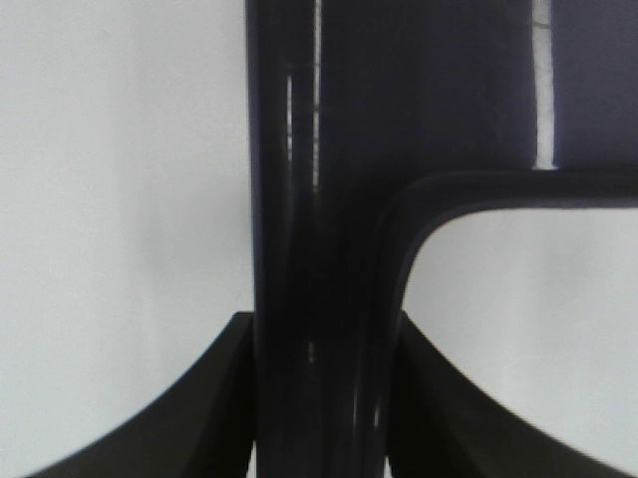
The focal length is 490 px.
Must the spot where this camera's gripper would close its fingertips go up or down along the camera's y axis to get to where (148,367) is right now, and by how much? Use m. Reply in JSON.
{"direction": "down", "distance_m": 0.035}

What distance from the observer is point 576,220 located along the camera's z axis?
20.1 centimetres

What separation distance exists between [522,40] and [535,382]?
0.149m

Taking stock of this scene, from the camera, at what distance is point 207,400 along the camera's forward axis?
79mm

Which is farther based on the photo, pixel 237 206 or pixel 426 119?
pixel 237 206

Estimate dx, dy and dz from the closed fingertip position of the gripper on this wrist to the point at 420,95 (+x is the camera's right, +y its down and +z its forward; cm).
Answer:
(3.3, -7.1, 3.6)

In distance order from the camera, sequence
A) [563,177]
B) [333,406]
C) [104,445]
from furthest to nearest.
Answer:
[563,177] → [333,406] → [104,445]

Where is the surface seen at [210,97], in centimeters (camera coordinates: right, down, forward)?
(-4.0, -4.6, 18.7)

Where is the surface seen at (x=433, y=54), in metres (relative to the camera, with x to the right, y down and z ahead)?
(0.036, -0.051, 0.155)

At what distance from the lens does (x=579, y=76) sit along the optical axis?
16.2cm

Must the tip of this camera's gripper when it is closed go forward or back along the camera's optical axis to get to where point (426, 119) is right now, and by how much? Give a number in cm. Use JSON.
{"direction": "forward", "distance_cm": 3.8}

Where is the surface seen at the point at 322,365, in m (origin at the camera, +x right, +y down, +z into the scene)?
(0.001, 0.042, 0.138)

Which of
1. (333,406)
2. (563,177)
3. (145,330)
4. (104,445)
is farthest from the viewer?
(145,330)

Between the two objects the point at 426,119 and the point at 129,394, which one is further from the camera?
the point at 129,394

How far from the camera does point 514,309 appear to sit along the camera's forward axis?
0.212 m

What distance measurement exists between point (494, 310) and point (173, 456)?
0.176 m

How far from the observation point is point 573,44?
0.523ft

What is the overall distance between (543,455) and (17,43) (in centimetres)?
20.5

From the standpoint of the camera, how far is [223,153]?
193mm

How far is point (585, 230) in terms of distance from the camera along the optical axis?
202mm

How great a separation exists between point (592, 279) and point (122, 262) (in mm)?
197

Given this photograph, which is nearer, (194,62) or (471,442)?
(471,442)

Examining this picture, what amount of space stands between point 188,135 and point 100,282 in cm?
7.4

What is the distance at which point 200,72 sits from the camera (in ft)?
0.605

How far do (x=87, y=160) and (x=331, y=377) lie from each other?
5.06 inches

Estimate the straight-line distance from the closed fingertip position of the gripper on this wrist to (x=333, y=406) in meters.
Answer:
0.027

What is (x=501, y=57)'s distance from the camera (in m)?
0.158
